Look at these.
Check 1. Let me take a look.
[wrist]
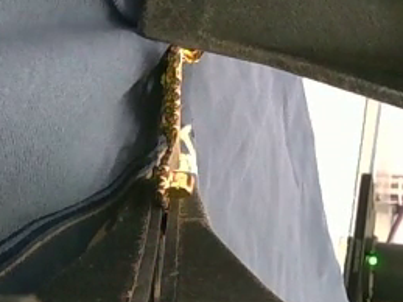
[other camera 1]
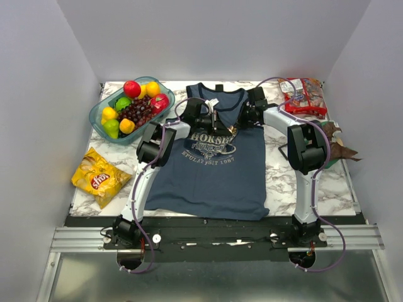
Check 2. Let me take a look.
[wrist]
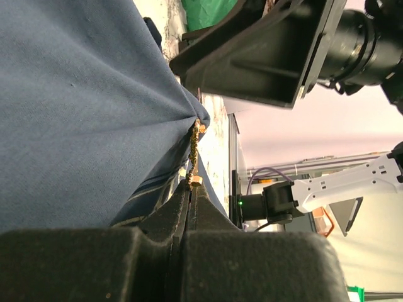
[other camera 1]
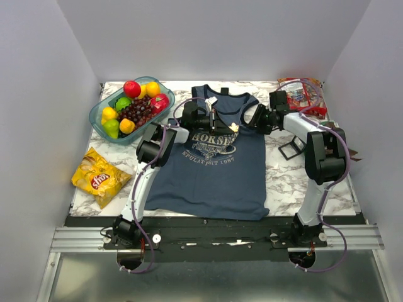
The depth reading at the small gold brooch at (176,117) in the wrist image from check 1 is 139 mm.
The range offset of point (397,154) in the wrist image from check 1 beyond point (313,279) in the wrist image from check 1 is 544 mm.
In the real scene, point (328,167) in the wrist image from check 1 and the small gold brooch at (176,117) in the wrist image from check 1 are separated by 318 mm, point to point.
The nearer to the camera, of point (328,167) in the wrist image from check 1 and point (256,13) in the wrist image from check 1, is point (256,13) in the wrist image from check 1.
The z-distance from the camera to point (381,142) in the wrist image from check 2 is 813 mm.
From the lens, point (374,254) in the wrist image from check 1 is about 590 mm away.
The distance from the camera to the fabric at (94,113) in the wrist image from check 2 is 120 mm.
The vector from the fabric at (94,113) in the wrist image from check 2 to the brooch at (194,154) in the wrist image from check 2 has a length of 56 mm.
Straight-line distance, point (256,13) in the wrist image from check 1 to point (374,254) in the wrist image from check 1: 506 mm.
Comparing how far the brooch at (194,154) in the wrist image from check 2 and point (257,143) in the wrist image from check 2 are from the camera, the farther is point (257,143) in the wrist image from check 2.
